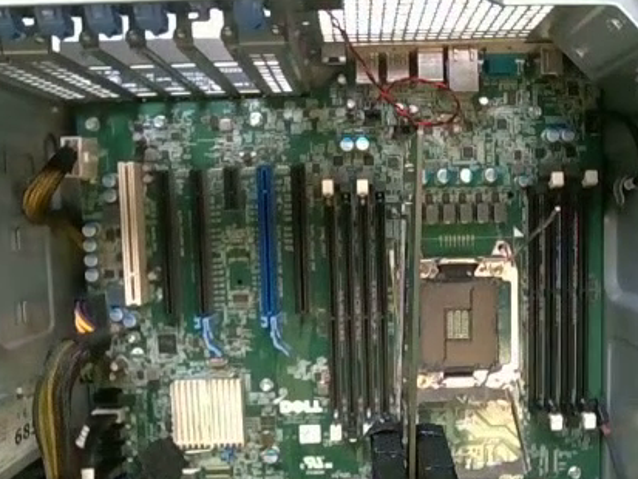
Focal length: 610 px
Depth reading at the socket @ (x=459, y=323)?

37.0 cm.

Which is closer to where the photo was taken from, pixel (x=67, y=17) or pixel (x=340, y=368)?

Pixel (x=67, y=17).

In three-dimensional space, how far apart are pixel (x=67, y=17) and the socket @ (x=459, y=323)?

26.2 cm.

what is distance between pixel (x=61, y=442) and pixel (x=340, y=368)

16.0 cm.

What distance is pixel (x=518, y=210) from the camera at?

36.7 cm.

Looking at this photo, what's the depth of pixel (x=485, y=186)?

36.8 cm.

